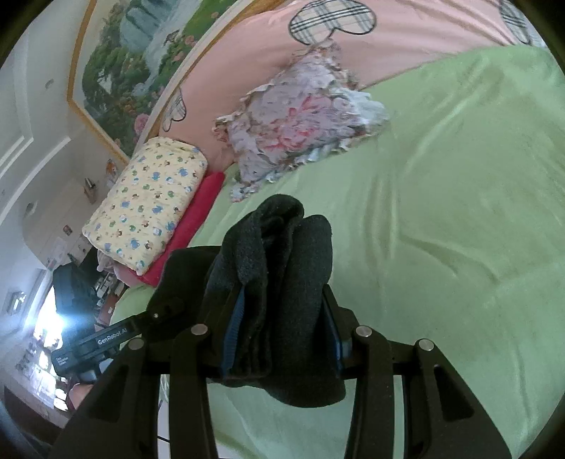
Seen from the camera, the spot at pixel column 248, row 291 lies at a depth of 0.107 m.
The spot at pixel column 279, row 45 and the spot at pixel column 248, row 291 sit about 0.571 m from each other.
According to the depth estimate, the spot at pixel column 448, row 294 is 0.132 m from the camera.
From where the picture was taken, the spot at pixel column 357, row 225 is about 0.277 m away.
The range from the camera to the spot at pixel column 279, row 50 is 0.401 m.
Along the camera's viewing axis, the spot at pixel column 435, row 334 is 0.121 m out.
